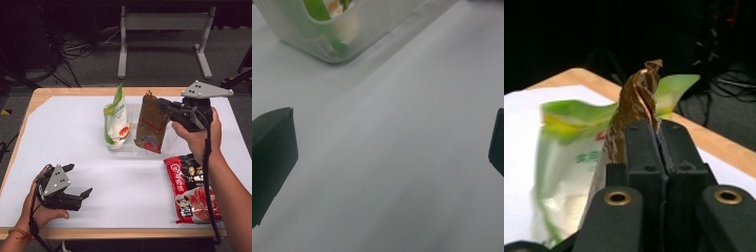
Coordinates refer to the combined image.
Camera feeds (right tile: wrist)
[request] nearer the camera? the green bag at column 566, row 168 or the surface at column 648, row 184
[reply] The surface at column 648, row 184 is nearer.
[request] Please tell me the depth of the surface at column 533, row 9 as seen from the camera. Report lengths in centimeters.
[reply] The depth is 129.5 centimeters.
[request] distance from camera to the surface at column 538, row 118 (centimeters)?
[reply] That's 52.4 centimeters.
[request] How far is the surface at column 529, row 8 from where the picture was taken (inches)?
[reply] Looks like 50.3 inches.
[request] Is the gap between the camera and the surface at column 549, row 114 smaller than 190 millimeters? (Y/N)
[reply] N
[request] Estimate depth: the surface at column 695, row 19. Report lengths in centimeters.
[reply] It's about 155.4 centimeters away.
